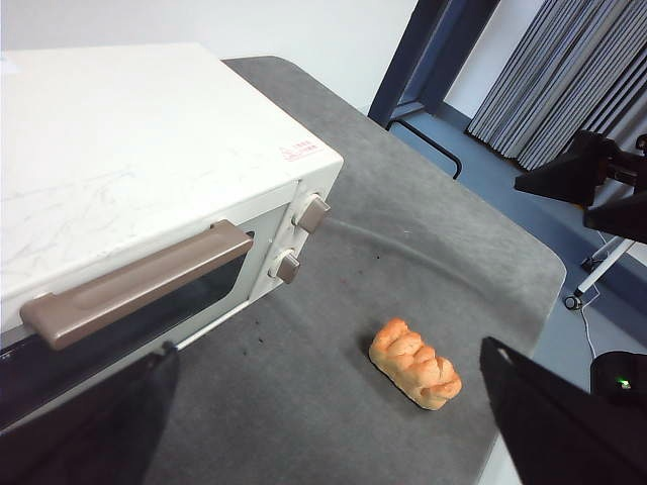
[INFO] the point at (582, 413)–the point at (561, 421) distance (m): 0.004
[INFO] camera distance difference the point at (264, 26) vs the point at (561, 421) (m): 0.881
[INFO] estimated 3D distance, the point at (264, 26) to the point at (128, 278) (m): 0.856
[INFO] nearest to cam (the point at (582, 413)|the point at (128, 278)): point at (582, 413)
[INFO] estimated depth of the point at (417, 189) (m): 0.874
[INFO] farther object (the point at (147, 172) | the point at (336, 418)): point at (336, 418)
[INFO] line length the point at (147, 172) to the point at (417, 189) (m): 0.644
